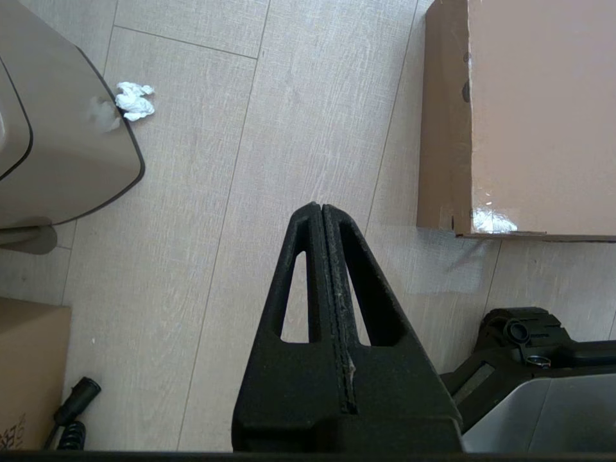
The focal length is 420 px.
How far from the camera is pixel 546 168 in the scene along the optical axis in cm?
49.1

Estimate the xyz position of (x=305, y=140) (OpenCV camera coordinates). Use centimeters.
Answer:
(-0.6, -13.7, 63.4)

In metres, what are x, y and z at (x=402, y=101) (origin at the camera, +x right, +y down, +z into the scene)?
(0.141, -0.195, 0.640)

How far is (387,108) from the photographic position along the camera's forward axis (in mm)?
640

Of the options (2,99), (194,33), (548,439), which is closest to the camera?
(2,99)

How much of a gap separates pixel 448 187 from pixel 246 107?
1.018 feet

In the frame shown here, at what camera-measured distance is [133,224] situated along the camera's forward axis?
627 mm

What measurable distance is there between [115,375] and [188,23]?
1.813ft

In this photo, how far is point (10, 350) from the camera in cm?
47.6

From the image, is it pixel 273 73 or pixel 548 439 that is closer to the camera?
pixel 548 439

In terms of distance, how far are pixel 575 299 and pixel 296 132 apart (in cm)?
51.5

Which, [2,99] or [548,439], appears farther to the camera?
[548,439]

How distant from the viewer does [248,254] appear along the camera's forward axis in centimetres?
64.3

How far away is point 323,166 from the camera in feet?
2.098

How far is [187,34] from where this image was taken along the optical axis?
60.3cm

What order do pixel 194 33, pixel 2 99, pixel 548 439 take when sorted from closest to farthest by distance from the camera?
pixel 2 99
pixel 548 439
pixel 194 33

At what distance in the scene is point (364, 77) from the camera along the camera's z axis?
633mm

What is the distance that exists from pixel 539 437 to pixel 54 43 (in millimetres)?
657

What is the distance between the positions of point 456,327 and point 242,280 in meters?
0.345

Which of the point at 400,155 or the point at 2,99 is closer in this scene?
the point at 2,99

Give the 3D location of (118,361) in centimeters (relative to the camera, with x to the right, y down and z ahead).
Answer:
(-30.3, 20.8, 64.4)

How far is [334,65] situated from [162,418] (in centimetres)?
61.2

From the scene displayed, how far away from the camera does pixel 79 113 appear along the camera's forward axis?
429 mm
